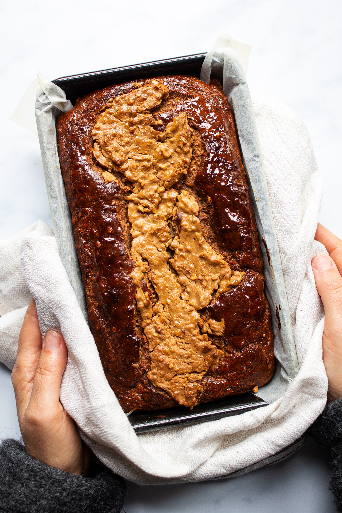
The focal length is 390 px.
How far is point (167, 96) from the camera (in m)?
0.26
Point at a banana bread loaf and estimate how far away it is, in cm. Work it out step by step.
Position in the image: (167, 243)
Edges: (137, 83), (196, 404)
Span in pixels = sqrt((196 - 137)^2 + (404 - 83)^2) = 326 px
Actual span: about 21.4 cm
Depth = focal length * actual span / span in pixels = 390 * 21.4 / 326 = 25.6 cm
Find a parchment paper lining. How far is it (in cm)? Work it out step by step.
Position in the image: (259, 193)
Edges: (41, 78), (297, 370)
Span in pixels = sqrt((297 - 41)^2 + (370 - 78)^2) = 388 px
Actual span: about 26.5 cm
Depth = focal length * actual span / span in pixels = 390 * 26.5 / 388 = 26.6 cm
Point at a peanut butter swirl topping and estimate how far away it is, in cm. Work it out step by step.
Position in the image: (156, 241)
Edges: (135, 90), (197, 400)
Span in pixels = sqrt((197 - 135)^2 + (400 - 90)^2) = 316 px
Actual span: about 20.7 cm
Depth = focal length * actual span / span in pixels = 390 * 20.7 / 316 = 25.5 cm
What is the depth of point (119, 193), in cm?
25.2
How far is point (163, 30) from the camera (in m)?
0.33
